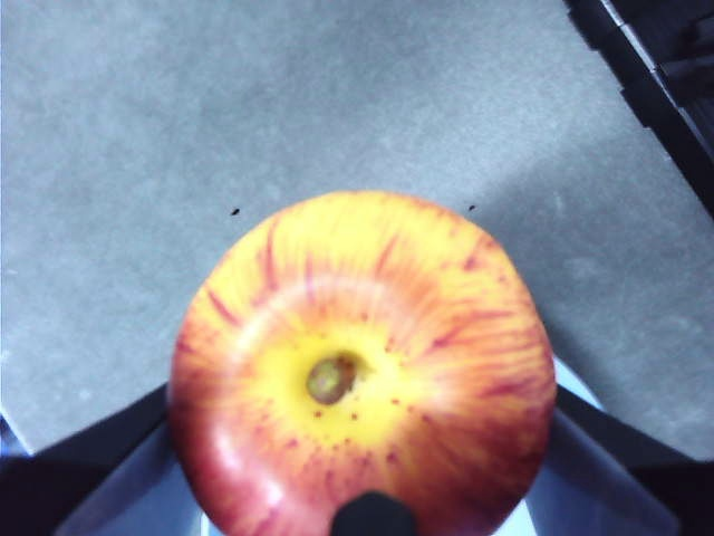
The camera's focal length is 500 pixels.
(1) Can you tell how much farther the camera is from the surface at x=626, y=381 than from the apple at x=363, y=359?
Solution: 17.3 centimeters
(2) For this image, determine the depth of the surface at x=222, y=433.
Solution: 8.7 centimeters
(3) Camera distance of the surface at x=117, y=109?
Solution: 25.4 centimeters
